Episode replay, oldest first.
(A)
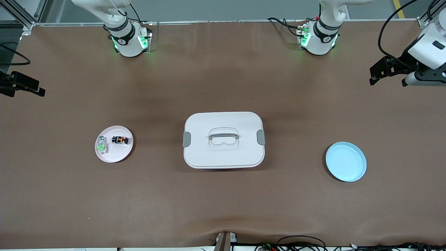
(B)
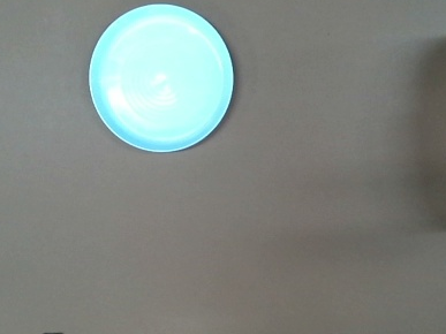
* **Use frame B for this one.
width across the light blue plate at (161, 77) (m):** 0.185
